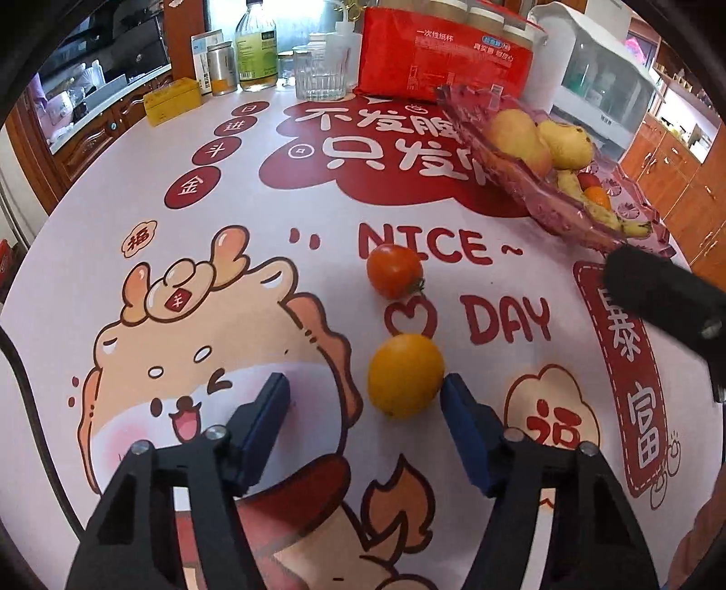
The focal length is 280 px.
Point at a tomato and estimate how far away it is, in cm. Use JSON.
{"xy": [394, 267], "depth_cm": 13.8}
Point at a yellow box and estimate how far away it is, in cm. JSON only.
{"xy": [190, 99], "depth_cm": 30.5}
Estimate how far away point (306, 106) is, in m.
0.300
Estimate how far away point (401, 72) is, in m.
0.289
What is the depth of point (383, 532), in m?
0.093
